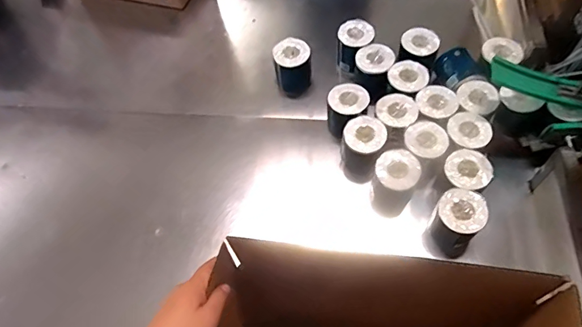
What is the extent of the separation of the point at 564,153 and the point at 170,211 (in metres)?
0.846

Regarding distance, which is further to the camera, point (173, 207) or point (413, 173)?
point (173, 207)

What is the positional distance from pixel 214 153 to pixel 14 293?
1.742ft

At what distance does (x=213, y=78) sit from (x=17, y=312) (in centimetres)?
71.8

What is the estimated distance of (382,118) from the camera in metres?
0.917

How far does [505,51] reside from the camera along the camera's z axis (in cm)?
95.9

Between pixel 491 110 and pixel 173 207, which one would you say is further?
pixel 173 207

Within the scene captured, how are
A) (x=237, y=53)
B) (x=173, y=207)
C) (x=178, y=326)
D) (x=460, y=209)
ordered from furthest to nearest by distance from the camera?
(x=237, y=53) > (x=173, y=207) > (x=460, y=209) > (x=178, y=326)

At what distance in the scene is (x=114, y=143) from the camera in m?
1.080

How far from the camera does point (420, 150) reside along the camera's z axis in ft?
2.827

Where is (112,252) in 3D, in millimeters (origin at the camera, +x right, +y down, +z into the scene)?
(-409, 204, 958)

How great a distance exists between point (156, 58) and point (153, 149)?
11.77 inches

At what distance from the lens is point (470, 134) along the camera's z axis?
87.3 centimetres

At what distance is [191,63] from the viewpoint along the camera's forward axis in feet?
3.872

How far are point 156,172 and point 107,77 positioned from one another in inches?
15.21

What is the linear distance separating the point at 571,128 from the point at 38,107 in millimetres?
1286

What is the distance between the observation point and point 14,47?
1.359 meters

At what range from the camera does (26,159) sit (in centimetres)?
108.6

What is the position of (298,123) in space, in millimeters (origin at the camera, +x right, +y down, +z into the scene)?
(19, -99, 1034)

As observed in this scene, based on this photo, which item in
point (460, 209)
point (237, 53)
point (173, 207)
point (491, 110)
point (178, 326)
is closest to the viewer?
point (178, 326)

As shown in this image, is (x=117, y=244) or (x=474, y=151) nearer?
(x=474, y=151)

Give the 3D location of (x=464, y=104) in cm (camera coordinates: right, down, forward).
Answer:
(38.3, -12.9, 90.7)

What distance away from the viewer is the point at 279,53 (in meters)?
1.038
